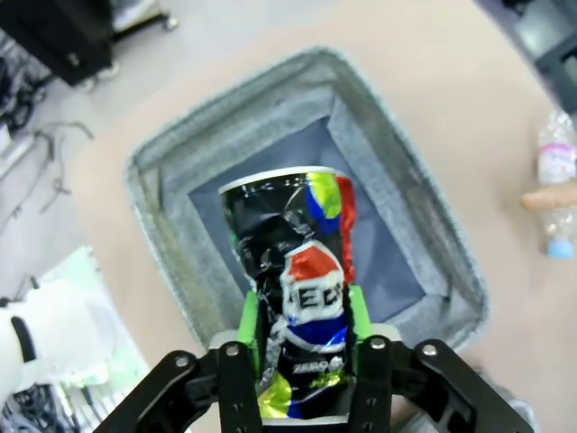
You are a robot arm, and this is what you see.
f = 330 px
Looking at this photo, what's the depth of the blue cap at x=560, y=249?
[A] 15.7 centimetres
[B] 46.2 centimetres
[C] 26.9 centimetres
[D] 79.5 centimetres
[C]
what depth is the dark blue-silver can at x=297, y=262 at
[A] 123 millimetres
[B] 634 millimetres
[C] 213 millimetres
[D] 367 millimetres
[A]
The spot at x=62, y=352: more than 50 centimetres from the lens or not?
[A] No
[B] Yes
[A]
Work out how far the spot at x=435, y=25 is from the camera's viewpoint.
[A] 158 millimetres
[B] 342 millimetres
[B]
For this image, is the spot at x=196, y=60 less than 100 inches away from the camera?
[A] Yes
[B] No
[A]
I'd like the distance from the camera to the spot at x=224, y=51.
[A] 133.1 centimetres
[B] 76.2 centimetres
[A]
